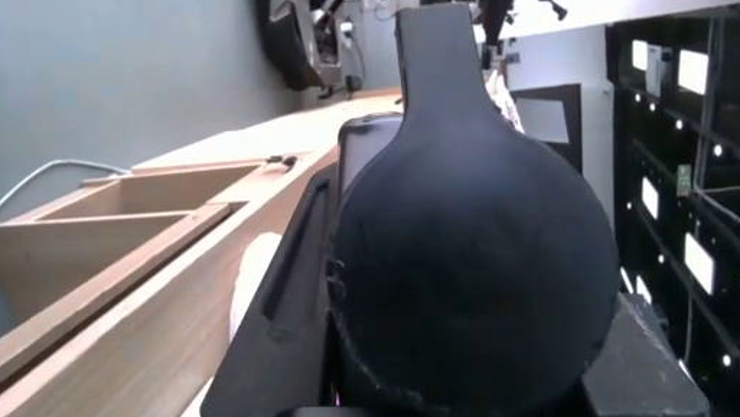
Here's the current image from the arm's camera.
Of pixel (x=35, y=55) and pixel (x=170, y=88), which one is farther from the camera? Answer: Pixel (x=170, y=88).
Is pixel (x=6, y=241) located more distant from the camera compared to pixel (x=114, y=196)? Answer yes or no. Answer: No.
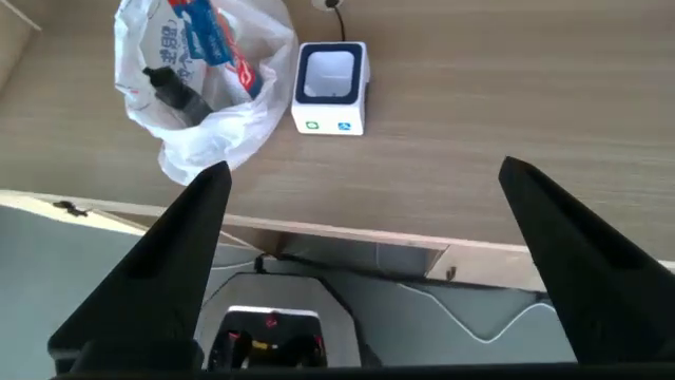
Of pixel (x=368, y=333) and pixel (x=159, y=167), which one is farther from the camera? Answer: Pixel (x=368, y=333).
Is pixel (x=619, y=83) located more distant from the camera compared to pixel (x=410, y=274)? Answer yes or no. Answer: No.
